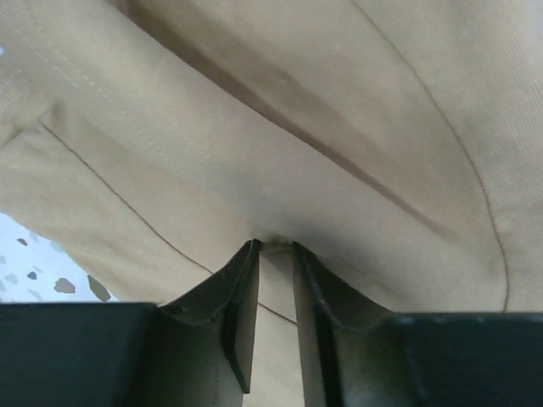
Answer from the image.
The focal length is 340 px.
How far do you reckon the spot at pixel column 182, row 66 is from the spot at pixel column 331, row 139, in centimeters?

5.7cm.

How much is the distance from the spot at pixel column 85, row 13 to the spot at pixel column 381, row 342, in centimeters?

12.0cm.

Depth of the spot at pixel column 97, row 52 from the viewer, in centimeters?

10.3cm.

